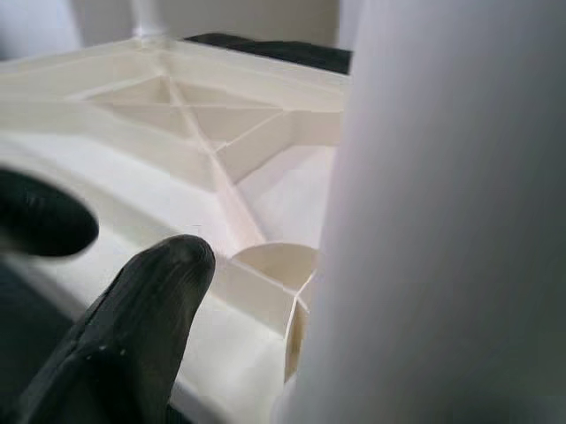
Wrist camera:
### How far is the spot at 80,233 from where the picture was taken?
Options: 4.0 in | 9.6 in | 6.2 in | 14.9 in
4.0 in

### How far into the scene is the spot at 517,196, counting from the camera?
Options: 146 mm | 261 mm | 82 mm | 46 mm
46 mm

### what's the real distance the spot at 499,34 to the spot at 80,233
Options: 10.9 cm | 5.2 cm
10.9 cm

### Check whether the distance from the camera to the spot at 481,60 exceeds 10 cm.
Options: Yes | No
No

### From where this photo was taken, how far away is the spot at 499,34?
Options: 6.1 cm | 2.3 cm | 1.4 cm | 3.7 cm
6.1 cm

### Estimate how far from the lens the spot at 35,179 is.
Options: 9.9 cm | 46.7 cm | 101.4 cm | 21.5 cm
9.9 cm

